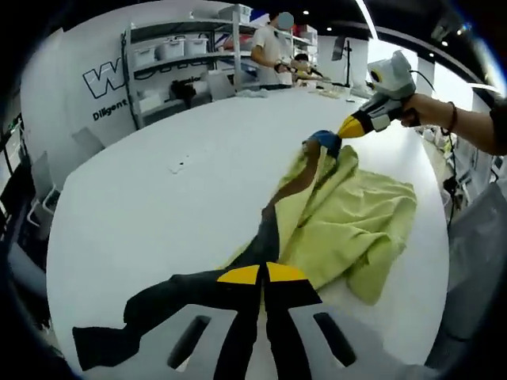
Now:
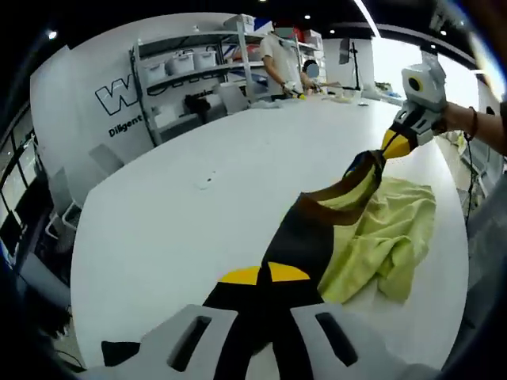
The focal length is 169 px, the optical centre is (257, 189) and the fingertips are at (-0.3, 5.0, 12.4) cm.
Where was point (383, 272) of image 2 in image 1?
[355, 268]
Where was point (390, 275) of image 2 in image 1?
[361, 272]
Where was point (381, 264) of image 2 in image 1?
[357, 259]
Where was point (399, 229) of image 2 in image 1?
[376, 224]
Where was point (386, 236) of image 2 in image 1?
[360, 229]
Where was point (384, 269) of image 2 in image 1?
[357, 265]
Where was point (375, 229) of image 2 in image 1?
[346, 220]
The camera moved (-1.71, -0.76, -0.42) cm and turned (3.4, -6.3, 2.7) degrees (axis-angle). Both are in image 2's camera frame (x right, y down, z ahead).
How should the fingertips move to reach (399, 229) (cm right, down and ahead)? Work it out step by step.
Same point in image 1: (376, 224)
Lens distortion: too large to triangulate
Estimated depth ≈ 17.4 cm
Right of the camera ≈ 20.6 cm
Down from the camera ≈ 5.7 cm
Offset = (right, down, depth) − fingertips = (20.6, 5.7, 17.4) − (-0.3, 5.0, 12.4) = (20.9, 0.7, 5.0) cm
Between the fingers? no
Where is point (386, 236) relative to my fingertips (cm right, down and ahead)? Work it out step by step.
Same point in image 1: (360, 229)
Lens distortion: too large to triangulate
Estimated depth ≈ 17.9 cm
Right of the camera ≈ 18.3 cm
Down from the camera ≈ 6.6 cm
Offset = (right, down, depth) − fingertips = (18.3, 6.6, 17.9) − (-0.3, 5.0, 12.4) = (18.6, 1.6, 5.5) cm
Between the fingers? no
